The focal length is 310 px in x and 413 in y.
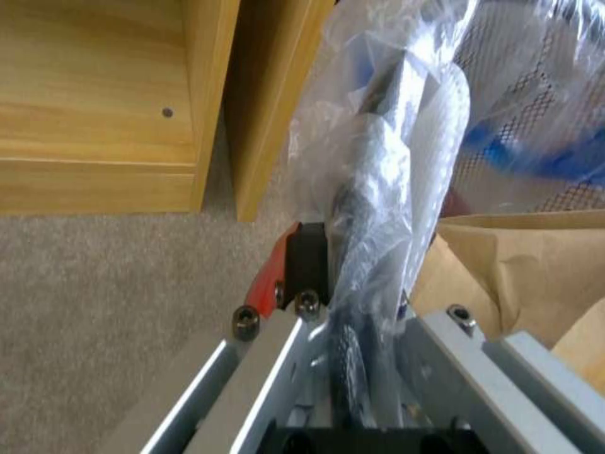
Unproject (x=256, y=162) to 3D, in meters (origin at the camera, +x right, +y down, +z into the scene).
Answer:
(-0.062, -0.065, 0.419)

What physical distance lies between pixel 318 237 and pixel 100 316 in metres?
0.370

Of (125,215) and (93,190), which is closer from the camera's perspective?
(93,190)

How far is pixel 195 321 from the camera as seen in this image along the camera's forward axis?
41.7 centimetres

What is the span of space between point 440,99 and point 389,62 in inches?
0.94

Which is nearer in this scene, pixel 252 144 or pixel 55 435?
pixel 55 435

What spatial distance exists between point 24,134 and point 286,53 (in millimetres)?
288

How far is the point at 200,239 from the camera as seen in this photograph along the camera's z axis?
463 millimetres

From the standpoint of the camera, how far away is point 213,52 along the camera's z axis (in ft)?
1.018

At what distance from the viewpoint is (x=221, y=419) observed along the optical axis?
63 mm

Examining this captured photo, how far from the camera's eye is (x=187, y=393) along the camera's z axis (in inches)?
2.77

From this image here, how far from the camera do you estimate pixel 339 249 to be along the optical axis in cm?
10.6

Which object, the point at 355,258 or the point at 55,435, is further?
the point at 55,435

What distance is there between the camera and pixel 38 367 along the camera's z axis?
1.096 feet

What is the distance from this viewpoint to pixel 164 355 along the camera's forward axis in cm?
38.8

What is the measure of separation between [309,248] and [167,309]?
0.354 meters

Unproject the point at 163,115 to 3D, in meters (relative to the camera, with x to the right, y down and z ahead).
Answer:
(-0.185, -0.111, 0.411)
